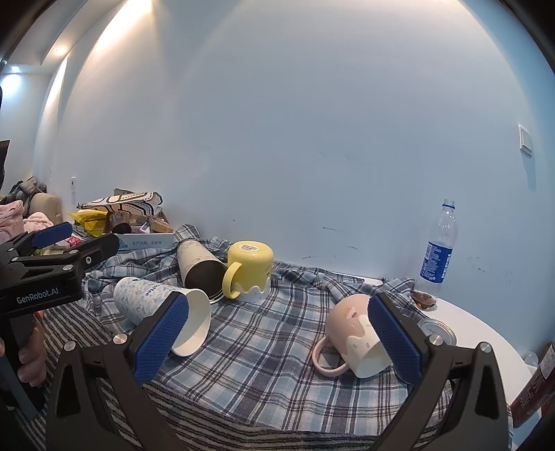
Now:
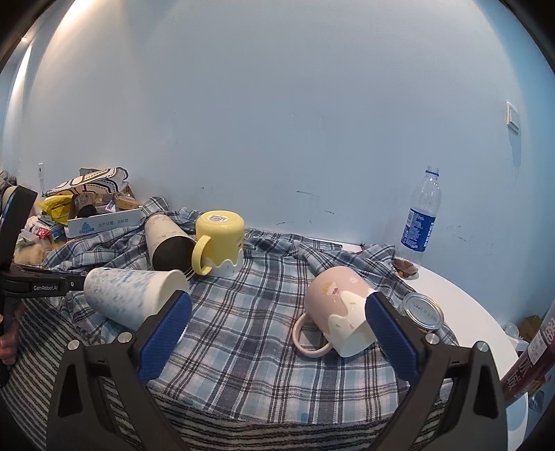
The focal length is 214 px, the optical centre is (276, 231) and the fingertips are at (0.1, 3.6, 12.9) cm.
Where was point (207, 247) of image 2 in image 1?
[237, 273]
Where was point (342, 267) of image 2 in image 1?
[362, 295]
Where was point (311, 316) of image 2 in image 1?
[331, 339]
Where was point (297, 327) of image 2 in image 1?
[317, 349]
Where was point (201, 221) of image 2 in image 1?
[233, 249]
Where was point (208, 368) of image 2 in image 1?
[229, 379]
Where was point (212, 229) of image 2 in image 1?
[243, 257]
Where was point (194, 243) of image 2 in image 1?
[225, 268]
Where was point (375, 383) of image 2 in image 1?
[387, 403]
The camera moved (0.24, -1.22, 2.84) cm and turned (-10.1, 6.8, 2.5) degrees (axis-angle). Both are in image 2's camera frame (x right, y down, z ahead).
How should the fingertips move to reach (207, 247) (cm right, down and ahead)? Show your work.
Same point in image 1: (237, 273)
Lens distortion: small
Without the rotation = (237, 273) rotated by (10.1, -6.8, -2.5) degrees = (212, 238)
Parallax in y = 238 - 247 = -9 px, too small to triangulate
Depth by eye ≈ 31.5 cm
Right of the camera ≈ -10.7 cm
Down from the camera ≈ 2.4 cm
From the fingertips = (right, down, depth) - fingertips = (-10.7, 2.4, 31.5) - (0.1, 3.6, 12.9) = (-10.8, -1.2, 18.6) cm
Would the fingertips close on that exact spot? no
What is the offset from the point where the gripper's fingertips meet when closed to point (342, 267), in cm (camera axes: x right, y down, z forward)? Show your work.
Same point in image 1: (362, 295)
Lens distortion: too large to triangulate
Depth by eye ≈ 25.4 cm
Right of the camera ≈ 8.2 cm
Down from the camera ≈ 4.5 cm
From the fingertips = (right, down, depth) - fingertips = (8.2, 4.5, 25.4) - (0.1, 3.6, 12.9) = (8.1, 0.9, 12.5) cm
Would the fingertips close on that exact spot? no
